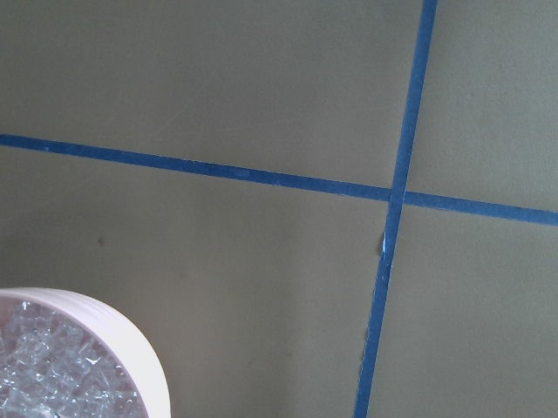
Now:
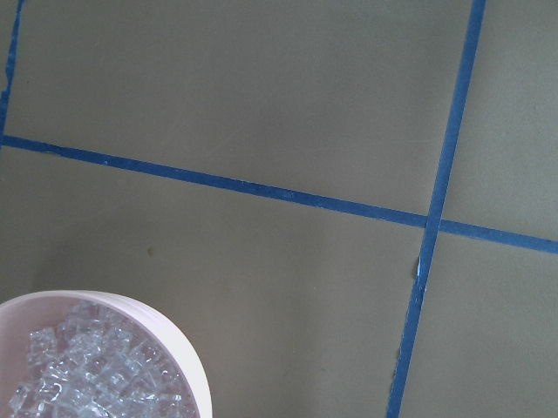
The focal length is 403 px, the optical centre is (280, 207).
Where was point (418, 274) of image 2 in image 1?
[384, 250]
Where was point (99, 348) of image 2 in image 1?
[48, 347]
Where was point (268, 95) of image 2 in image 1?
[216, 66]
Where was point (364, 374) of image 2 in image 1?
[332, 358]
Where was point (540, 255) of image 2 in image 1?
[510, 224]
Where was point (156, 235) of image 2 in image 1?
[106, 224]
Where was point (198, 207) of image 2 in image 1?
[148, 192]
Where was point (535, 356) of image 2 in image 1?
[508, 329]
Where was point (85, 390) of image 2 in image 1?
[35, 393]
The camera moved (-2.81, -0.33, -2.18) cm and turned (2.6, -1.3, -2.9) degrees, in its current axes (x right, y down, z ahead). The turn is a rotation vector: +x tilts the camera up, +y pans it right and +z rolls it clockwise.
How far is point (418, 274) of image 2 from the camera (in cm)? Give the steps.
In image 1: (384, 250)
Lens distortion: small
Without the rotation = (384, 250) rotated by (-2.6, 1.3, 2.9) degrees = (392, 274)
Shift in x = 392 - 418 = -26 px
Pixels from centre = 392 - 280 = 112 px
Depth = (focal length * move right - pixels from centre * move ahead) / shift = (403 * (-2.81) - 112 * (-2.18)) / (-26) = (-1132.43 - (-244.16)) / (-26) = -888.27 / (-26) = 34.2 cm
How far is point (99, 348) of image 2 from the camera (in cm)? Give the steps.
In image 1: (48, 347)
Lens distortion: small
Without the rotation = (48, 347) rotated by (-2.6, 1.3, 2.9) degrees = (49, 354)
Shift in x = 49 - 99 = -50 px
Pixels from centre = 49 - 280 = -231 px
Depth = (focal length * move right - pixels from centre * move ahead) / shift = (403 * (-2.81) - (-231) * (-2.18)) / (-50) = (-1132.43 - 503.58) / (-50) = -1636.01 / (-50) = 32.7 cm
